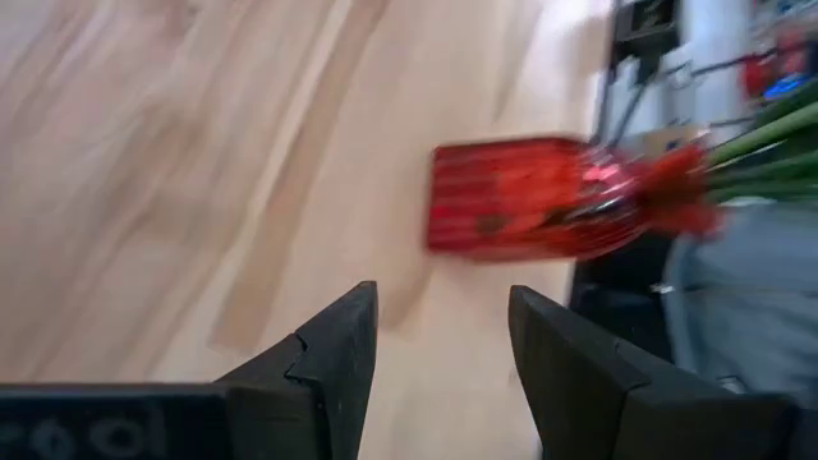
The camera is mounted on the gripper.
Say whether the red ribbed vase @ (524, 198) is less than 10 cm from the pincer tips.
Yes.
